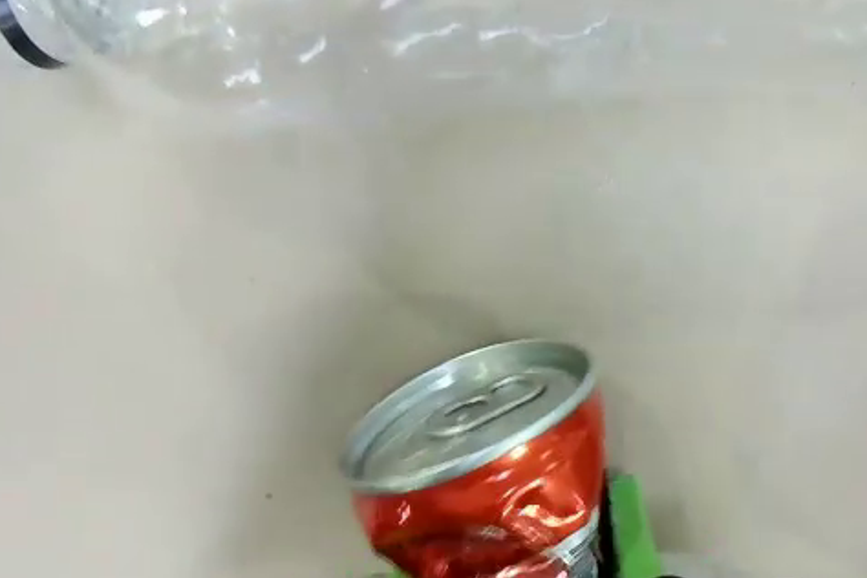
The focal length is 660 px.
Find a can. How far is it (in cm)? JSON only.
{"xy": [472, 467], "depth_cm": 11.5}
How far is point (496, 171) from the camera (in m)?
0.138
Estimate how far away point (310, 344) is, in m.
0.147
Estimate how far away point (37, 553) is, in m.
0.162
